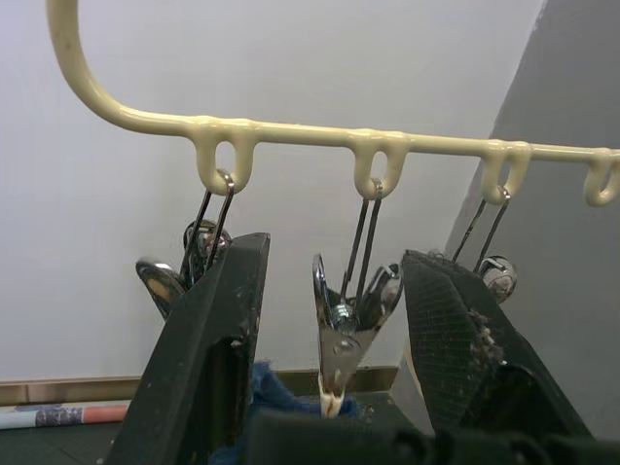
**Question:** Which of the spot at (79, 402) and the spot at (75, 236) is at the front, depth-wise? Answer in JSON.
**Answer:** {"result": "spot at (75, 236)"}

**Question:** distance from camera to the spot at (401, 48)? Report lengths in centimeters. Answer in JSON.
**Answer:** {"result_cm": 56.8}

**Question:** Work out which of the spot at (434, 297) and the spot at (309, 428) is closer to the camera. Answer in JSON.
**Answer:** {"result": "spot at (309, 428)"}

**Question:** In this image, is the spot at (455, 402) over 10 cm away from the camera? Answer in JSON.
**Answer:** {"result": false}

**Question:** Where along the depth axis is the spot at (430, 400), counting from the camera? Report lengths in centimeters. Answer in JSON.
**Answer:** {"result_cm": 7.8}

